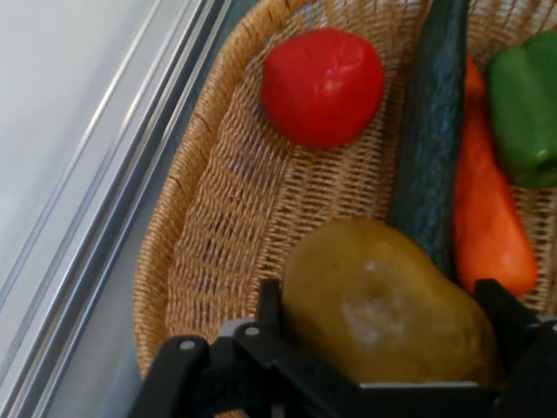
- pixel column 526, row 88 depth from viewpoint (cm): 28.6
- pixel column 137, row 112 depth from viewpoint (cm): 42.1
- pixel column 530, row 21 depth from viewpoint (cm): 34.5
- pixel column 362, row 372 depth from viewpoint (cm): 14.6
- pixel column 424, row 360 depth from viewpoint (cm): 14.5
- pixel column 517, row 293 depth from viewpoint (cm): 28.5
